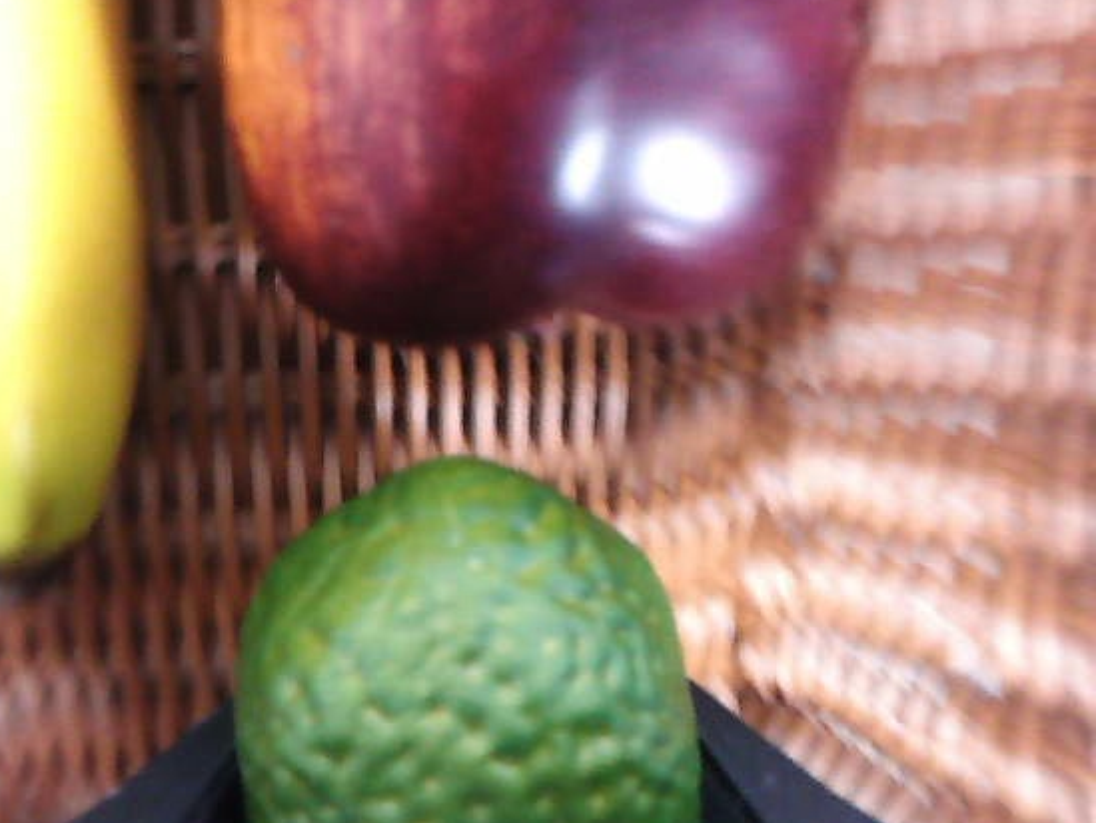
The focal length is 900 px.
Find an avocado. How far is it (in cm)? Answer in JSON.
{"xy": [468, 726], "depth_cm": 7.4}
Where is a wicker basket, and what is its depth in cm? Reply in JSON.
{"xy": [849, 468], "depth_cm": 13.6}
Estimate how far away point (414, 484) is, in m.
0.092
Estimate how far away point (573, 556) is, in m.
0.084
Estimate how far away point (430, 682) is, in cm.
7.5
